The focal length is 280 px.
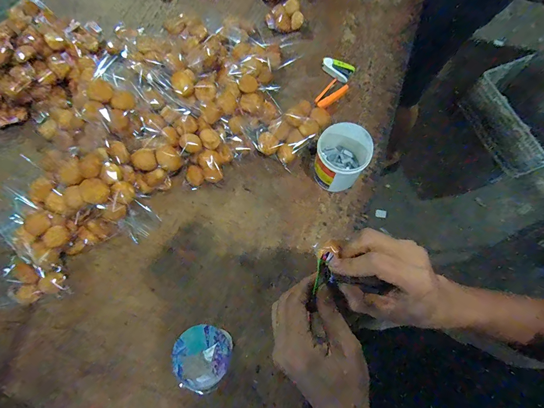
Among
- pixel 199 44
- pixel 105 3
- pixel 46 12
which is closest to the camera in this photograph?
pixel 199 44

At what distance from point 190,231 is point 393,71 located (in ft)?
2.24

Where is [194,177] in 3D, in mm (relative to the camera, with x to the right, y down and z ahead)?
(-187, -64, 679)

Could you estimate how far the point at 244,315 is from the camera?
600 millimetres

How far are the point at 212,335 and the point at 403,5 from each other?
1.02 meters

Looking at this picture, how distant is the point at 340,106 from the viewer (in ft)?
2.43

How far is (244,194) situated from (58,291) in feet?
1.50

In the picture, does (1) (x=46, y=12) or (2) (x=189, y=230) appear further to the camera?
(1) (x=46, y=12)

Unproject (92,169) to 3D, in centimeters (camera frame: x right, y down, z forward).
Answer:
(-35.3, -6.7, 55.3)

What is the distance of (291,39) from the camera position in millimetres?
811

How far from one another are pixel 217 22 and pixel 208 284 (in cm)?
77.3

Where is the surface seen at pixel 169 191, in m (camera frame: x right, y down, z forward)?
(-0.254, -0.031, 0.695)

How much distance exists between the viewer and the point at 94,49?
0.81m

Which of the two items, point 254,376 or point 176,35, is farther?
point 176,35

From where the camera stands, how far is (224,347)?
462mm

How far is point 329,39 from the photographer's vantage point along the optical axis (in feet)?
2.62

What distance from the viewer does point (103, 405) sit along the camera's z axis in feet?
1.85

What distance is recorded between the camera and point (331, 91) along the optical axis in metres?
0.75

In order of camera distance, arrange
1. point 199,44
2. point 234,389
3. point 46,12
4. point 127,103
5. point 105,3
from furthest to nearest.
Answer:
point 105,3, point 46,12, point 199,44, point 127,103, point 234,389

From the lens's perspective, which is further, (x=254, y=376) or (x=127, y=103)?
(x=127, y=103)

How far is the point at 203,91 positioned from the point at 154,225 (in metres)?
0.34

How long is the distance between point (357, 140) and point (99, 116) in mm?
556

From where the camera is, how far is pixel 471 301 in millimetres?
326
